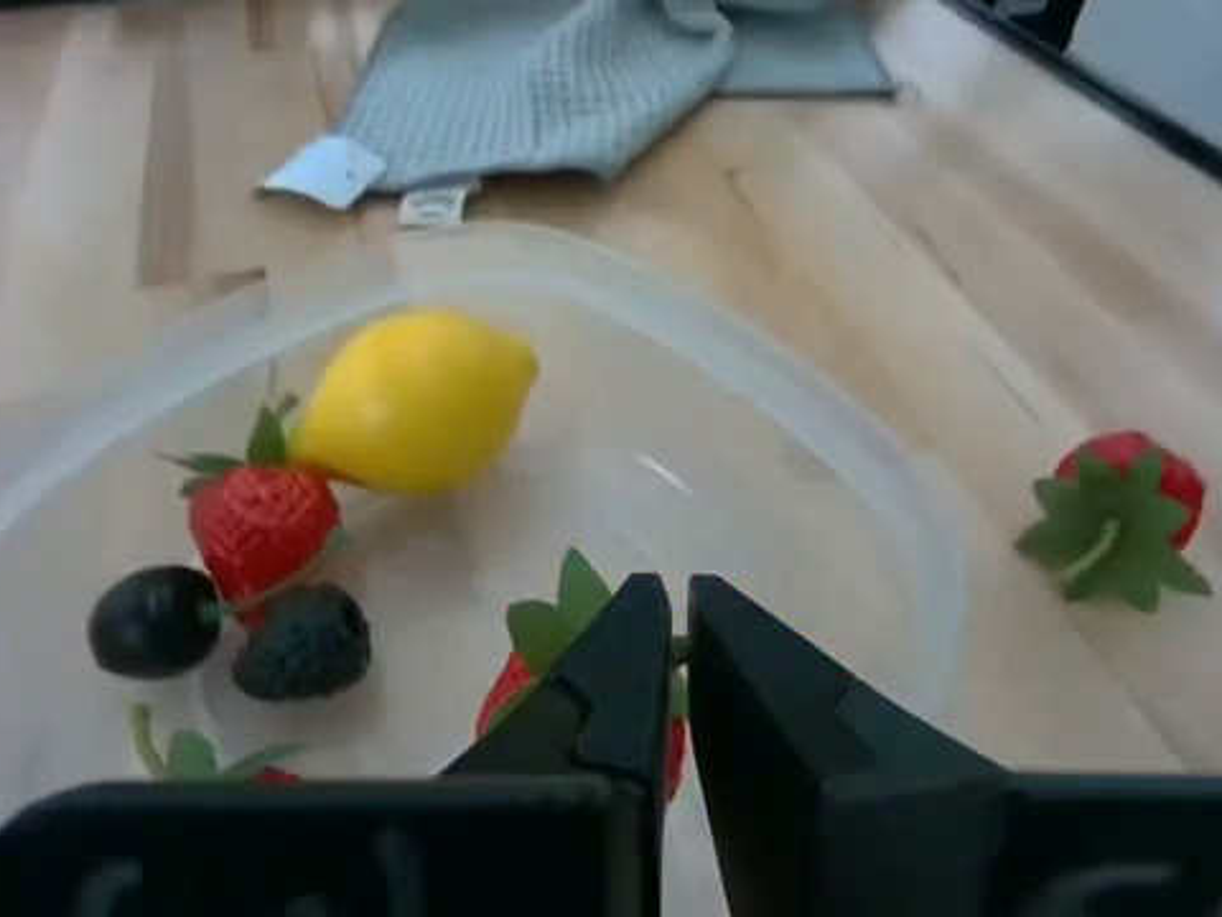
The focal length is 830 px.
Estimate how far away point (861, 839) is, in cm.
4.9
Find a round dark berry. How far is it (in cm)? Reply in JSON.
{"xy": [151, 625], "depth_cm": 17.2}
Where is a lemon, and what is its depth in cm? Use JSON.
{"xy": [406, 424], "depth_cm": 20.5}
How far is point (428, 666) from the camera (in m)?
0.206
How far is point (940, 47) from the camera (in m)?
0.510
